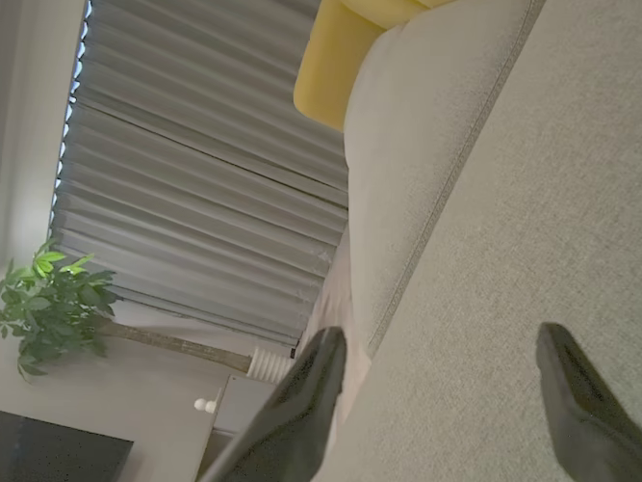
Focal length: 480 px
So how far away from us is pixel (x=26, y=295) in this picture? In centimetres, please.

342.0 cm

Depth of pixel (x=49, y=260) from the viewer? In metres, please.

3.577 m

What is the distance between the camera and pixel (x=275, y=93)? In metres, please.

3.730 m

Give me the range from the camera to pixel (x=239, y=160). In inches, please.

154.0 in

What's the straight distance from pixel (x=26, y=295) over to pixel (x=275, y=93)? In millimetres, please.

2103 mm

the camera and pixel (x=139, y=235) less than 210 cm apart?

no

